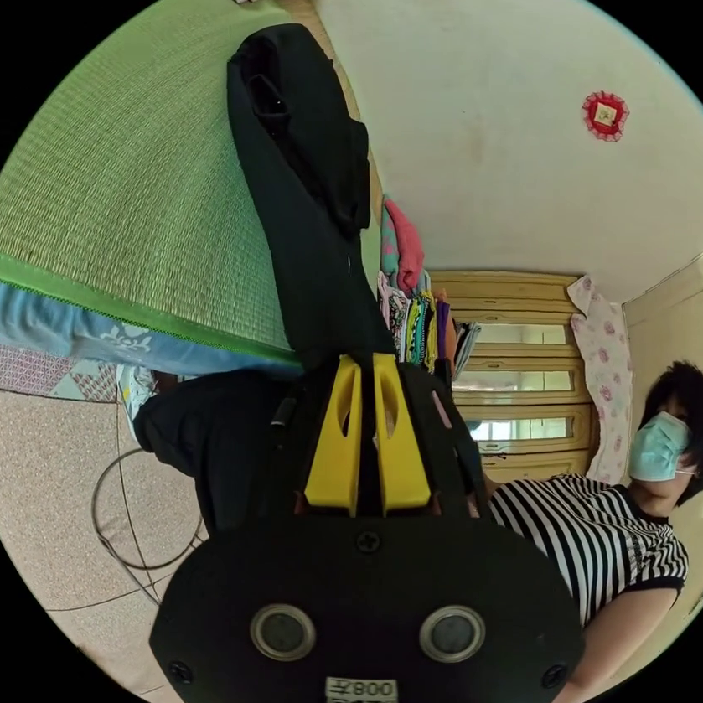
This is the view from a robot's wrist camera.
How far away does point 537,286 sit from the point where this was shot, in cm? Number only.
162.8

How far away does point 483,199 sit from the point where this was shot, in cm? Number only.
110.0

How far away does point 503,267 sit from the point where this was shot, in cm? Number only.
173.7

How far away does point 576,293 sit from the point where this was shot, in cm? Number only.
147.7

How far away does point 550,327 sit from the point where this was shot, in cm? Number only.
157.6

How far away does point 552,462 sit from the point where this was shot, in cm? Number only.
138.4

